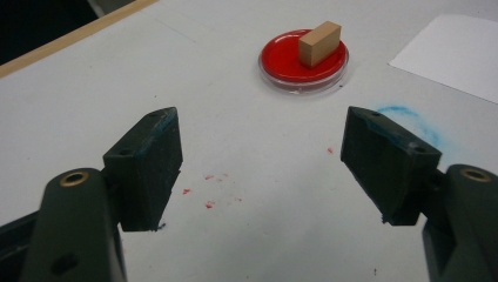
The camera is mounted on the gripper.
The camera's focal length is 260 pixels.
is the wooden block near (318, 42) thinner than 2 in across yep
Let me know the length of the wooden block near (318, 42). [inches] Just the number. 1.6
